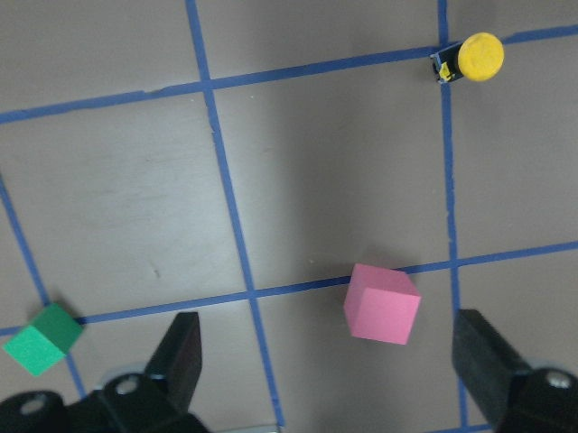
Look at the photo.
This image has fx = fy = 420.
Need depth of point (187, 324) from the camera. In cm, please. Somewhere near 13 centimeters.
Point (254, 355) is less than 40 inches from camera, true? Yes
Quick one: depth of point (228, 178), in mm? Roughly 448 millimeters.
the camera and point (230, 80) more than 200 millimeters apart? Yes
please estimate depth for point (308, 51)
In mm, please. Roughly 411 millimeters.
